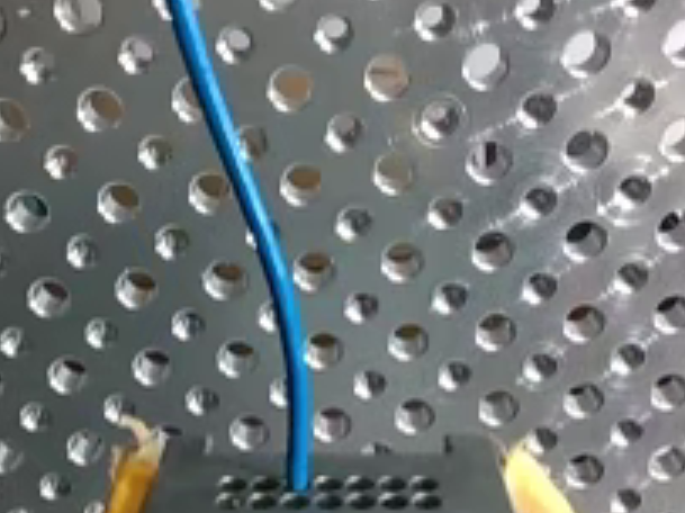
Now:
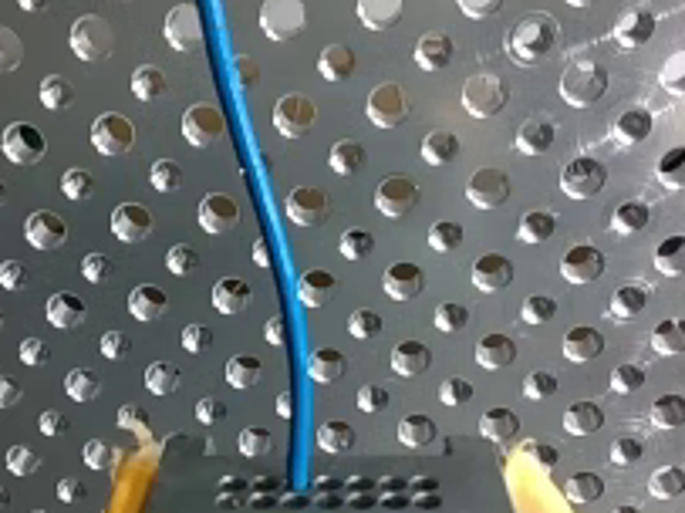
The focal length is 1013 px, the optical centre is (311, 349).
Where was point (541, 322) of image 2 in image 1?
[541, 301]
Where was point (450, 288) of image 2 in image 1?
[449, 268]
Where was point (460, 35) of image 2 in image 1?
[461, 4]
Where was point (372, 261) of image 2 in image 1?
[370, 241]
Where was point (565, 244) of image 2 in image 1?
[566, 220]
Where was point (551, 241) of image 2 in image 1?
[552, 217]
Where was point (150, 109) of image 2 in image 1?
[138, 83]
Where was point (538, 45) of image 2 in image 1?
[540, 14]
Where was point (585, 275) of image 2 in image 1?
[587, 252]
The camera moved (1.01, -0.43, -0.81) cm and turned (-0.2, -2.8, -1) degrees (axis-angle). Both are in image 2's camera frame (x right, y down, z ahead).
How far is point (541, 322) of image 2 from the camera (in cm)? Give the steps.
Match in image 1: (541, 301)
Lens distortion: small
Without the rotation = (541, 301) rotated by (0.2, 2.8, 1) degrees = (595, 301)
Disparity in x = 595 − 541 = 54 px
Pixels from centre = 595 − 311 = 284 px
Depth = (focal length × move right − pixels from centre × move ahead) ÷ disparity = (1013 × 1.01 − 284 × (-0.81)) ÷ 54 = (1023.13 − (-230.04)) ÷ 54 = 1253.17 ÷ 54 = 23.2 cm
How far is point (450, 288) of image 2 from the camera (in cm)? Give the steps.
Match in image 1: (449, 268)
Lens distortion: small
Without the rotation = (449, 268) rotated by (0.2, 2.8, 1) degrees = (501, 267)
Disparity in x = 501 − 450 = 51 px
Pixels from centre = 501 − 311 = 190 px
Depth = (focal length × move right − pixels from centre × move ahead) ÷ disparity = (1013 × 1.01 − 190 × (-0.81)) ÷ 51 = (1023.13 − (-153.9)) ÷ 51 = 1177.03 ÷ 51 = 23.1 cm
